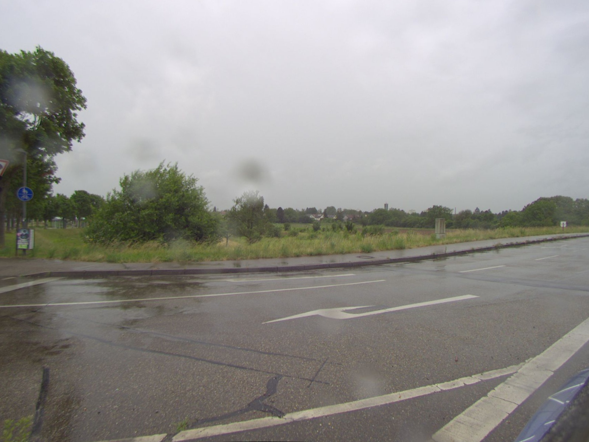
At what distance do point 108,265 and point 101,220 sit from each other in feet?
38.8

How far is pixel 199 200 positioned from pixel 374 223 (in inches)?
2156

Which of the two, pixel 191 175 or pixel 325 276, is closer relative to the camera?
pixel 325 276

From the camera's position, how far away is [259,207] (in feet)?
169

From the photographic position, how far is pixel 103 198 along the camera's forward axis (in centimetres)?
2375

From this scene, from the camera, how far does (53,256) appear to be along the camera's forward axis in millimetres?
14586

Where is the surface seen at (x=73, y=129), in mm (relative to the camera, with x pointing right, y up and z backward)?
(-11849, 4703, -18754)

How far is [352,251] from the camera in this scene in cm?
1628

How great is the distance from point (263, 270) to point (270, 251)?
315 cm

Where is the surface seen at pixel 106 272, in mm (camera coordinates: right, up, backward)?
(-5716, -1494, -10723)

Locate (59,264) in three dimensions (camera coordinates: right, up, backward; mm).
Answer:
(-8035, -1426, -11931)

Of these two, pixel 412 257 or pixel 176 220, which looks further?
pixel 176 220

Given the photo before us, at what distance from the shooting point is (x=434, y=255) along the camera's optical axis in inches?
644

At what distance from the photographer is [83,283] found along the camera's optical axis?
905 centimetres

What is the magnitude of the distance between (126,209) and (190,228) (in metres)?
4.42

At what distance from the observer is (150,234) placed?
924 inches

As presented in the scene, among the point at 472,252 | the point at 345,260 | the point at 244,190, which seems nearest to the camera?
the point at 345,260

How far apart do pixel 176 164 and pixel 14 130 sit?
1106 centimetres

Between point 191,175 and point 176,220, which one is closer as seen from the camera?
point 176,220

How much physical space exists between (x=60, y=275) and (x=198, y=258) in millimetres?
4532

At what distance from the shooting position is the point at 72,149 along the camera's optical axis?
779 inches

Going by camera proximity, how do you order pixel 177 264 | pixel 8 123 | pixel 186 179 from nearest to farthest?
pixel 177 264, pixel 8 123, pixel 186 179

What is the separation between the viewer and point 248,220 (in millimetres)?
48569
